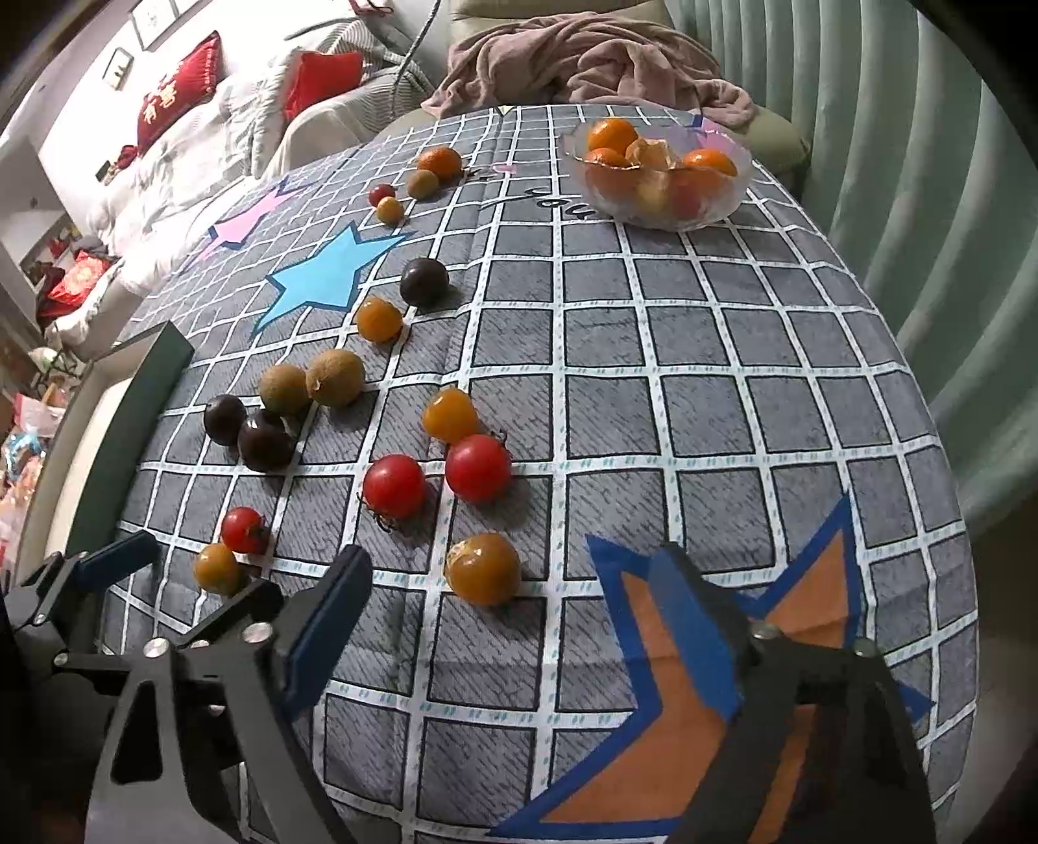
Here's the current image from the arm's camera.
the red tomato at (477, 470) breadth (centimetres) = 2.1
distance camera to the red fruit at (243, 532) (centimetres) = 13.1
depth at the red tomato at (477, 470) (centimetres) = 12.7
